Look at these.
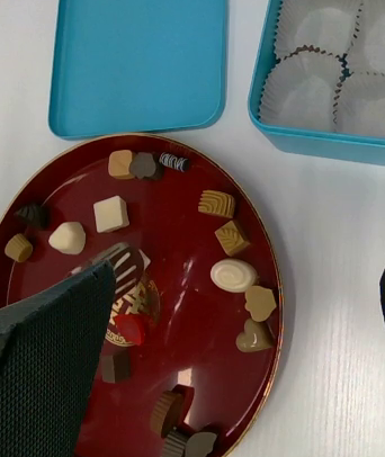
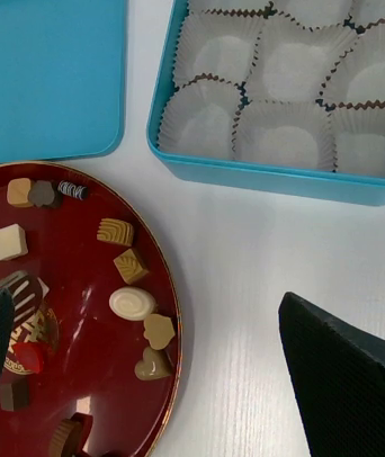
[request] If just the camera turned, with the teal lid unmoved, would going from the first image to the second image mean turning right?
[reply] yes
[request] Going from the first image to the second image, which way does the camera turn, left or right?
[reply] right
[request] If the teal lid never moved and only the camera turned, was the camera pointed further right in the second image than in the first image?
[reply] yes
